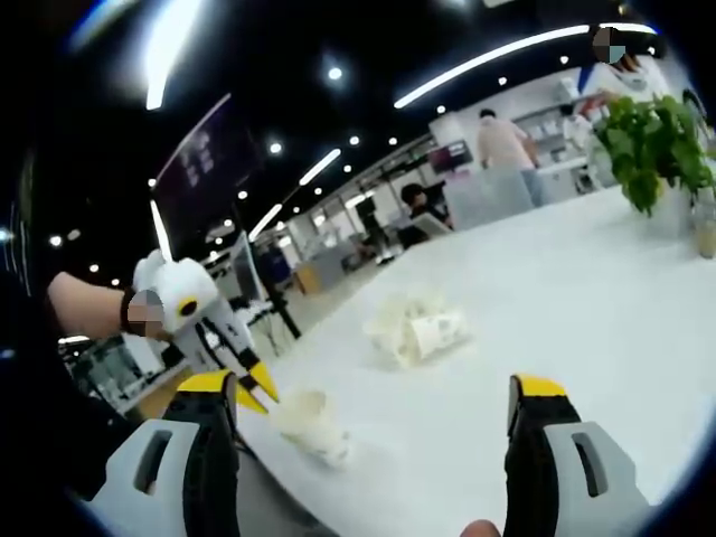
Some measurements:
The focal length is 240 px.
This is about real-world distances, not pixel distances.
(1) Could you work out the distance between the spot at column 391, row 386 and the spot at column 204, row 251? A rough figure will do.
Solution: 6293 millimeters.
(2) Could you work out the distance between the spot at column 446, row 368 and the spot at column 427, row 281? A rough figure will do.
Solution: 418 millimeters.
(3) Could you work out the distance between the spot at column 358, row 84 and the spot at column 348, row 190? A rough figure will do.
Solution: 2896 millimeters.
